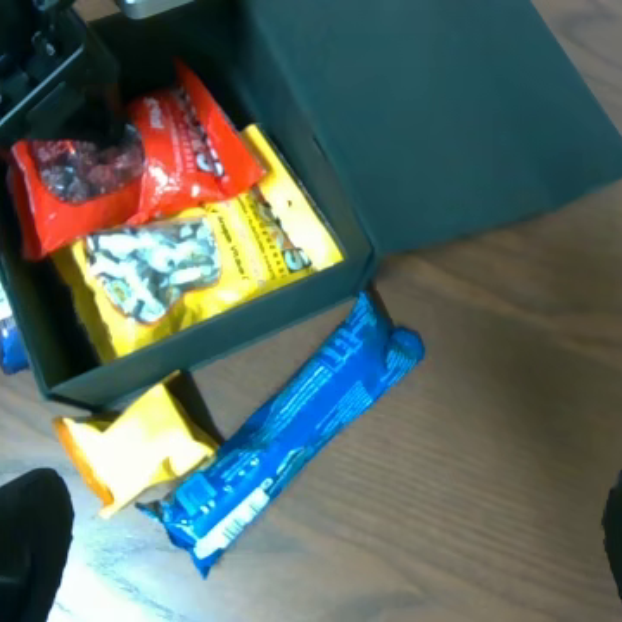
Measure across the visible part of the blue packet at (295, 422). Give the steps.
True size ≈ 16.8 cm
Endpoints: (173, 541), (393, 328)
Apparent size = √((393 - 173)² + (541 - 328)²) = 306 px
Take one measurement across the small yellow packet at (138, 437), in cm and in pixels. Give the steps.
True size ≈ 6.6 cm
Endpoints: (78, 470), (184, 413)
Apparent size = √((184 - 78)² + (470 - 413)²) = 120 px
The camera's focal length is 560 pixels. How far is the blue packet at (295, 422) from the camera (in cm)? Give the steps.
Distance from the camera = focal length × true size / apparent size = 560 × 16.8 / 306 = 30.7 cm
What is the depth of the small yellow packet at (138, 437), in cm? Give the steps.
Distance from the camera = focal length × true size / apparent size = 560 × 6.6 / 120 = 30.8 cm
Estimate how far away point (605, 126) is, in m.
0.422
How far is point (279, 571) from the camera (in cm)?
32.4
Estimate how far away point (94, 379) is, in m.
0.269
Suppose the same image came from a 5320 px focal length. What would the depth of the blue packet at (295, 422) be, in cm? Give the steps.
Distance from the camera = focal length × true size / apparent size = 5320 × 16.8 / 306 = 292.1 cm
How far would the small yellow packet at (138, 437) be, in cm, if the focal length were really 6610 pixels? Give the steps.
Distance from the camera = focal length × true size / apparent size = 6610 × 6.6 / 120 = 363.6 cm
